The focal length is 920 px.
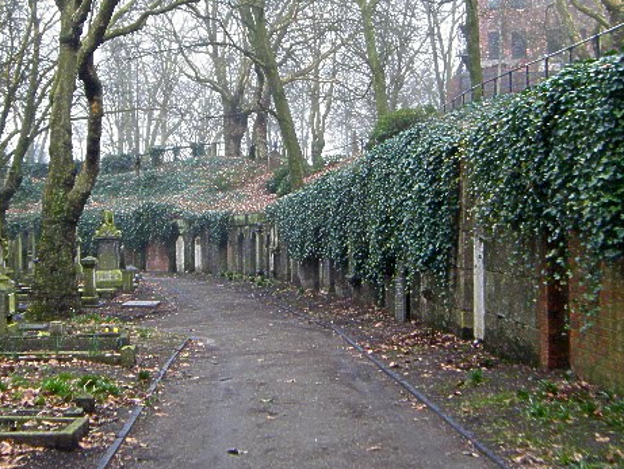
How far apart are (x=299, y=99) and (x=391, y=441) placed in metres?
44.5

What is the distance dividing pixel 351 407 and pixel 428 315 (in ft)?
21.7

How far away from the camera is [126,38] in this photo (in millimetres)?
31069

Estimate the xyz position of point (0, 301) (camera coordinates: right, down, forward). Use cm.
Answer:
(-461, 99, 1339)

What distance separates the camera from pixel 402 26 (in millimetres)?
34935

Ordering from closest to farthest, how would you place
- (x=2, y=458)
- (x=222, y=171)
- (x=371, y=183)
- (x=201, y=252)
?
(x=2, y=458), (x=371, y=183), (x=201, y=252), (x=222, y=171)

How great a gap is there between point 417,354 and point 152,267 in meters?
32.3

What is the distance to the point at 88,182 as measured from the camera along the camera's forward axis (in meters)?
17.5

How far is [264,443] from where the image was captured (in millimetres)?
7913

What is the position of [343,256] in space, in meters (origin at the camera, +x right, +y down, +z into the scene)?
(0.72, 0.52, 21.58)

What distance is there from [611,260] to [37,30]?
1829cm

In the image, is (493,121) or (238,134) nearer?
(493,121)

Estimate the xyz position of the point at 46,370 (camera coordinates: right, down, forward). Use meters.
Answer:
(-3.32, 1.70, 11.39)

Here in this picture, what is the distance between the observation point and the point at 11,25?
21473mm

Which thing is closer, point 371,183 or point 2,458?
point 2,458

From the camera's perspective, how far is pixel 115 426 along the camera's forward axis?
8568 mm

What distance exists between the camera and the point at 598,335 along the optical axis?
929 centimetres

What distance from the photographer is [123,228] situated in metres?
44.8

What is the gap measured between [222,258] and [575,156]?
30.0 metres

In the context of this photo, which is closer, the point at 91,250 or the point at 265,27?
the point at 265,27

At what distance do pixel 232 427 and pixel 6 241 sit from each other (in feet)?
39.6

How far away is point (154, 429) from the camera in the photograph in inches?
338

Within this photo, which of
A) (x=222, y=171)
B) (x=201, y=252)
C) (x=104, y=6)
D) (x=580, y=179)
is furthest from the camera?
(x=222, y=171)
